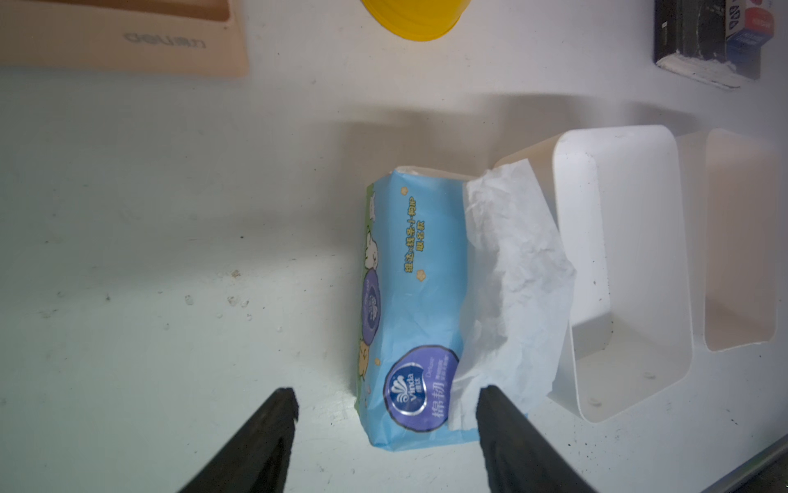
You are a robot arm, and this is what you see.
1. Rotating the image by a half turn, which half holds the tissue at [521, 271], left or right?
Left
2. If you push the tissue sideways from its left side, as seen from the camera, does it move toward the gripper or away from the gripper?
Away from the gripper
